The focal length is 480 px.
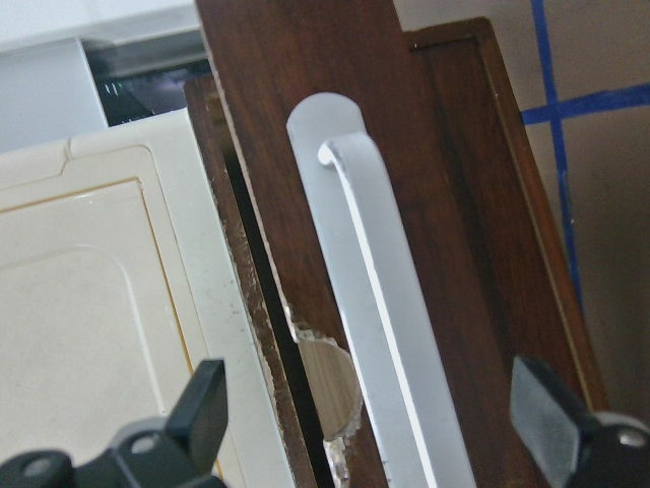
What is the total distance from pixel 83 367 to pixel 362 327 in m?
0.193

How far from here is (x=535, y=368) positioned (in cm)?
12.8

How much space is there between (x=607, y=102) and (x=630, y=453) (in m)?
0.208

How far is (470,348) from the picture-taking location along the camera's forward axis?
0.202 m

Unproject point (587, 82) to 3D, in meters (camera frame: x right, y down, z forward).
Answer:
(0.136, -0.085, 0.254)

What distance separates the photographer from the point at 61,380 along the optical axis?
0.272 meters

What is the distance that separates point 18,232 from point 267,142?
17.7cm

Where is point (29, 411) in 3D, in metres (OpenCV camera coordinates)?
(-0.172, 0.096, 0.269)

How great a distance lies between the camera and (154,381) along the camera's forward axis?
27.9cm

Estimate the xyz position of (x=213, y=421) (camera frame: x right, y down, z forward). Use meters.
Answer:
(-0.031, 0.046, 0.122)

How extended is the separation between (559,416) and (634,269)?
192 mm

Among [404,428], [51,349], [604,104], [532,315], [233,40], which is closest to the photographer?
[404,428]

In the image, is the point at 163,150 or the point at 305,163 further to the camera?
the point at 163,150

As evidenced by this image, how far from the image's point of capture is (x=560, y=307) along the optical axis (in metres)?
0.308

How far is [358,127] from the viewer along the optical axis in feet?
0.601

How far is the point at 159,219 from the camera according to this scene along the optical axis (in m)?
0.285

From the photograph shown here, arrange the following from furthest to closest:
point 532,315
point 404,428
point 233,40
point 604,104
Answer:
point 532,315
point 604,104
point 233,40
point 404,428

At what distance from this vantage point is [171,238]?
28.5 centimetres

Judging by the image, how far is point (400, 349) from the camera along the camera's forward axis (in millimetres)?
145

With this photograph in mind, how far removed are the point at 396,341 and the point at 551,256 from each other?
0.680 feet

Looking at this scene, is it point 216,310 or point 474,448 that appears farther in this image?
point 216,310

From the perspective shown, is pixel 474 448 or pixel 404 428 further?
pixel 474 448
